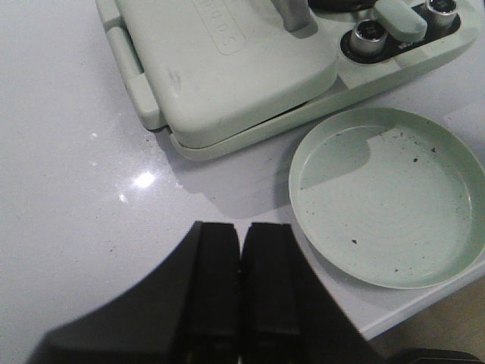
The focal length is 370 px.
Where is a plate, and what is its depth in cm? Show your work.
Pixel: (388, 187)
Endpoints: (386, 108), (386, 287)
Apparent size = 287 - 108 = 179 px
True size: about 18.2 cm
Depth = focal length * true size / apparent size = 370 * 18.2 / 179 = 37.6 cm
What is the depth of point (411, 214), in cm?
35.7
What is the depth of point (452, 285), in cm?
33.2
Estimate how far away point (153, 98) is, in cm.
33.8
